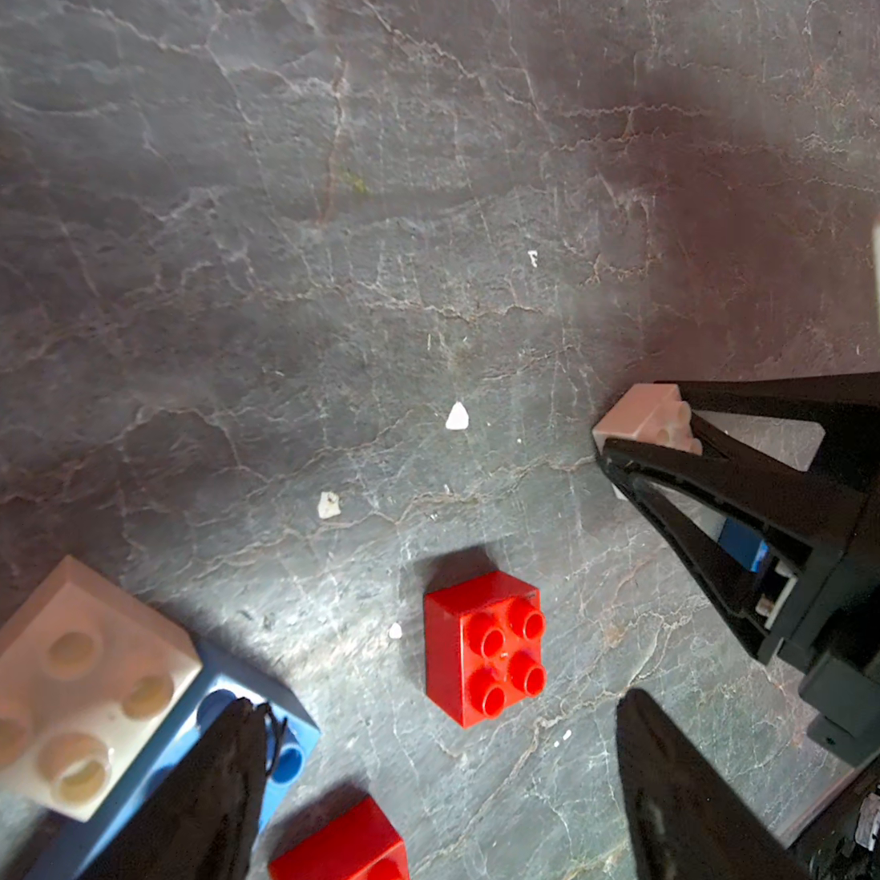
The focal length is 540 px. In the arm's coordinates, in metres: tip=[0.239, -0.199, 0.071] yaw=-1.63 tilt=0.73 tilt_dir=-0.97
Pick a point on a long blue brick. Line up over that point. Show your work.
Long blue brick: pixel (296, 741)
Going straight down, the gripper lands at: (306, 606)
Error right in the picture: about -0.011 m
Error up in the picture: about -0.022 m
Picture right, in the arm's axes = (cos(yaw), sin(yaw)) = (cos(-1.63), sin(-1.63)) = (-0.059, -0.998)
Picture up, in the arm's axes = (-sin(yaw), cos(yaw)) = (0.998, -0.059)
Move = error right * picture right + error up * picture up = -0.011 * (-0.059, -0.998) + (-0.022) * (0.998, -0.059) = (-0.021, 0.012) m
Target = tip + move = (0.239, -0.199) + (-0.021, 0.012) = (0.218, -0.187) m
Length of the move = sqrt((-0.021)^2 + 0.012^2) = 0.024 m
Already lined up (within 0.02 m)? 0.024 >= 0.02, so no
